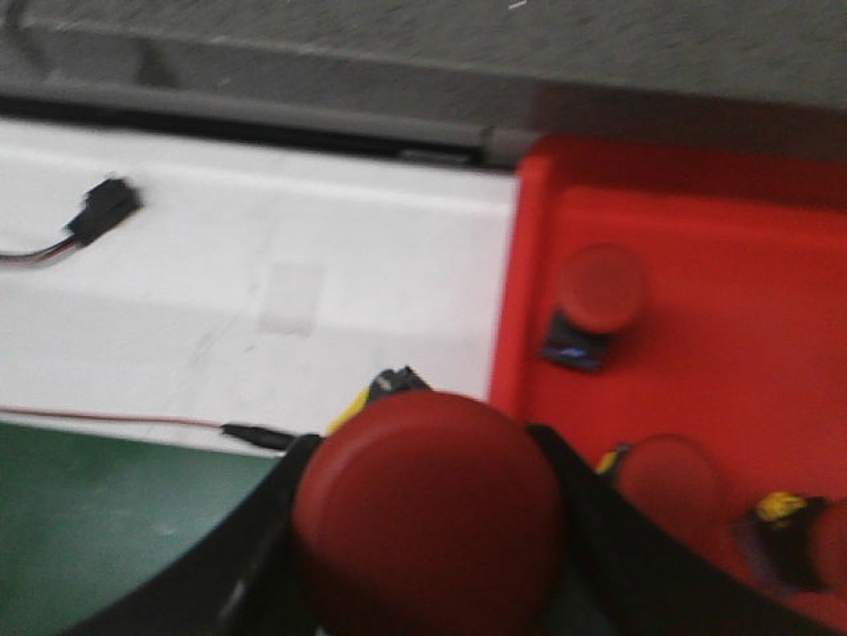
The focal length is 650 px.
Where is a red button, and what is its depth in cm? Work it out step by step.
Position in the image: (604, 277)
Edges: (603, 245), (603, 333)
Apparent size = 333 - 245 = 88 px
Real size: about 3.7 cm
Depth = focal length * real size / apparent size = 650 * 3.7 / 88 = 27.3 cm
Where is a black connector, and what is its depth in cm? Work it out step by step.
Position in the image: (110, 202)
Edges: (70, 231), (131, 187)
Apparent size = sqrt((131 - 70)^2 + (231 - 187)^2) = 75 px
Real size: about 4.1 cm
Depth = focal length * real size / apparent size = 650 * 4.1 / 75 = 35.5 cm
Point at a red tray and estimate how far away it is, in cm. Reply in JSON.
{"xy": [731, 363], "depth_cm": 32.7}
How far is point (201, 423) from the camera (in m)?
0.33
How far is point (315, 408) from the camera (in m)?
0.33
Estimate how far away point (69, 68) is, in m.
0.34
